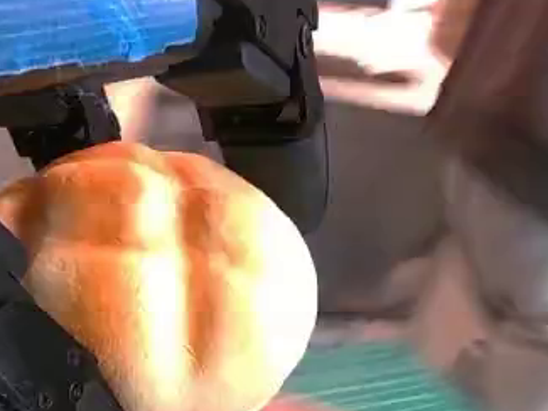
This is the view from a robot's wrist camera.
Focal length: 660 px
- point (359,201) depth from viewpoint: 105.0 cm
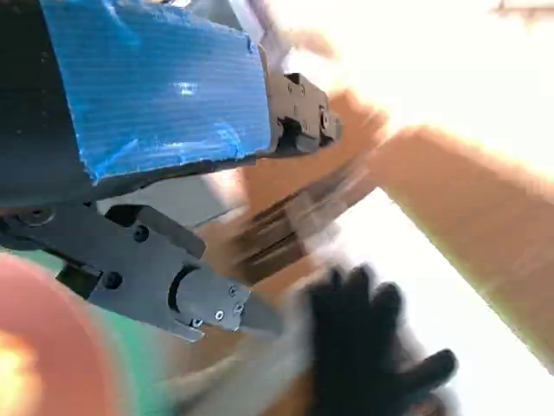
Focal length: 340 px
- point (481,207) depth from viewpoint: 216.8 cm
